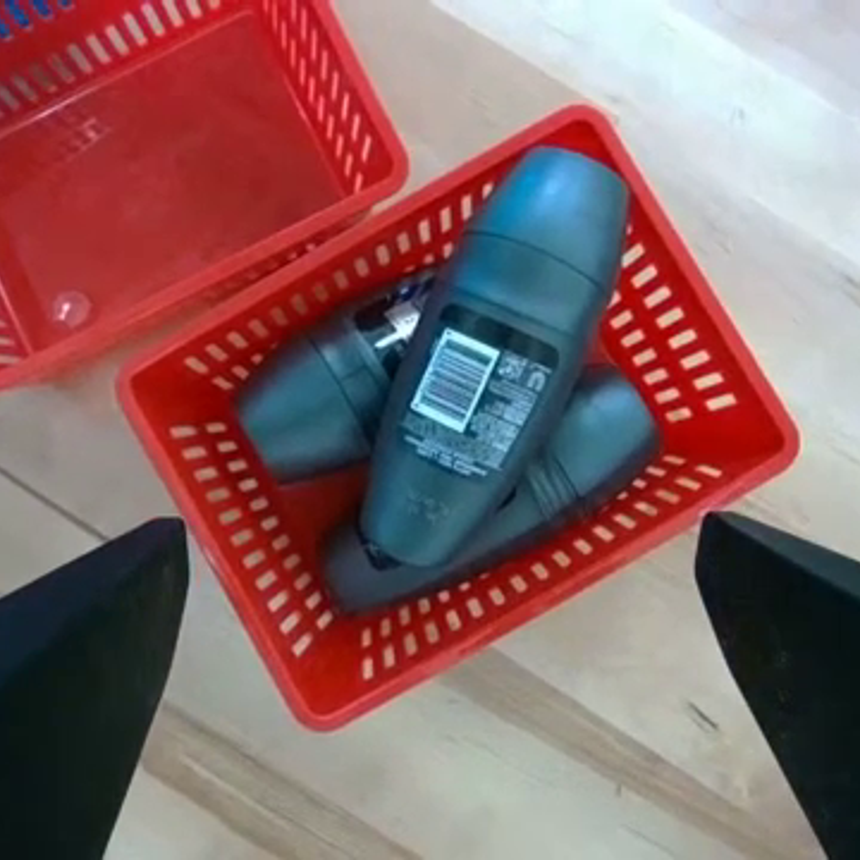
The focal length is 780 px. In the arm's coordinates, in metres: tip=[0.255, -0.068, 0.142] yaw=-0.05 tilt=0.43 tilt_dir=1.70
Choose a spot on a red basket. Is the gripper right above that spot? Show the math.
Red basket: pixel (347, 660)
Going straight down, the gripper lands at: (459, 526)
Error right in the image ≈ -0.033 m
Error up in the image ≈ -0.042 m
Image right, in the arm's axes = (cos(yaw), sin(yaw)) = (cos(-0.05), sin(-0.05)) = (0.999, -0.050)
Image up, in the arm's axes = (-sin(yaw), cos(yaw)) = (0.050, 0.999)
Move = error right × image right + error up × image up = -0.033 × (0.999, -0.050) + (-0.042) × (0.050, 0.999) = (-0.035, -0.040) m
Target = tip + move = (0.255, -0.068) + (-0.035, -0.040) = (0.220, -0.108) m
Distance to move = √((-0.035)² + (-0.040)²) = 0.053 m
Lined up (within 0.02 m)? 0.053 ≥ 0.02, so no
